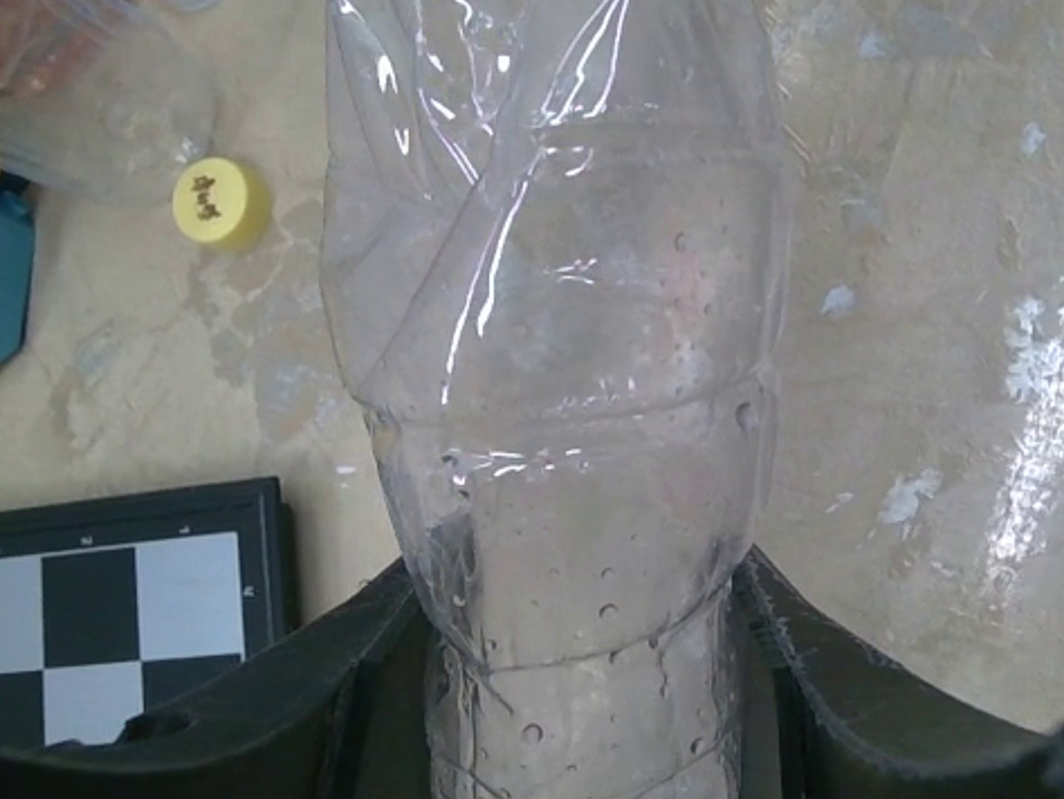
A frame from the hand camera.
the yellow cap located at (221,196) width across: 33 mm.
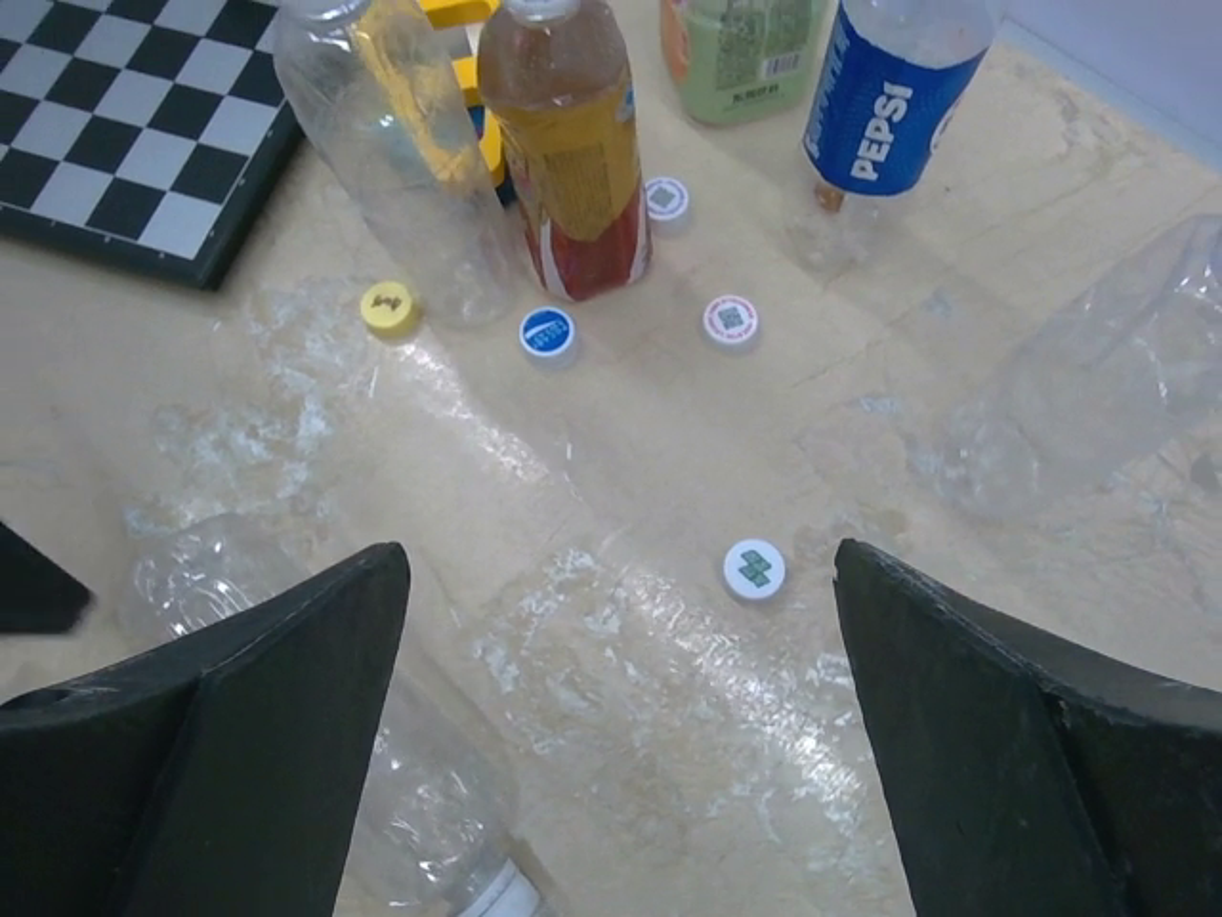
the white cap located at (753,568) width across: 29 mm.
